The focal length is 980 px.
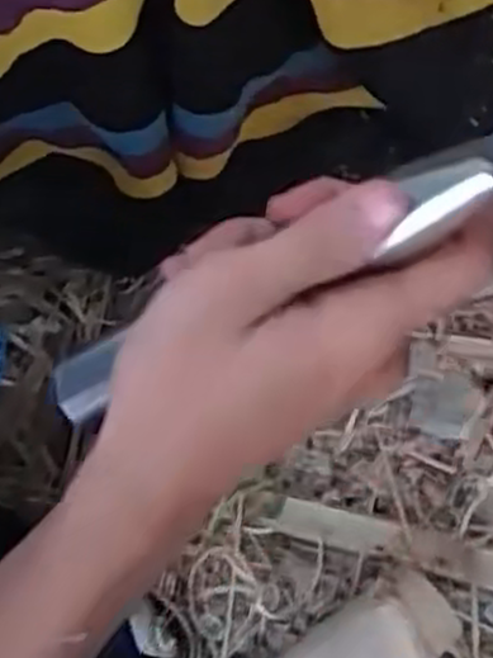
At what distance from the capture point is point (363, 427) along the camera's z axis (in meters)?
0.831

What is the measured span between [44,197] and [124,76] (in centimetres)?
28.7

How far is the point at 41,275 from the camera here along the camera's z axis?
0.835 metres

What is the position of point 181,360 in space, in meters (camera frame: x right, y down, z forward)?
(-0.018, 0.008, 0.279)

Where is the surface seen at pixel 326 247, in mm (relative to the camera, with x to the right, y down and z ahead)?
(22, -23, 270)

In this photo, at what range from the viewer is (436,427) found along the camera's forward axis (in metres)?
0.830

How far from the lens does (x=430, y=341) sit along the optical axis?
0.832 m

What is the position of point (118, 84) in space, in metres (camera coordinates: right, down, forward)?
(-0.078, -0.147, 0.581)

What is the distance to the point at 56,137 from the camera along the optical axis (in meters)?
0.629

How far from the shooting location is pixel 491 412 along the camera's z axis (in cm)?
83.9

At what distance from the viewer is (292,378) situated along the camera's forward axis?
0.281m

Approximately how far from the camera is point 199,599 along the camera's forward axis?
817 millimetres

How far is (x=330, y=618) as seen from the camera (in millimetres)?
806
